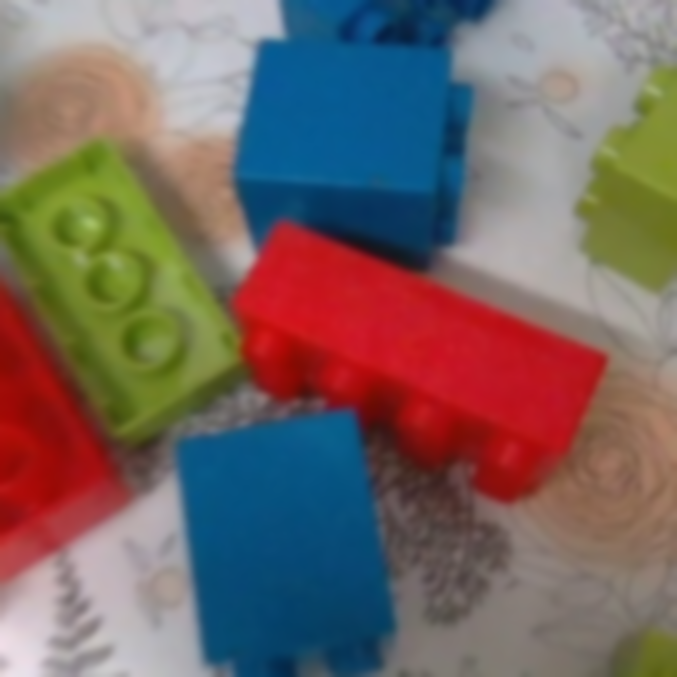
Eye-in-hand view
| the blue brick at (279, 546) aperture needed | 31 millimetres |
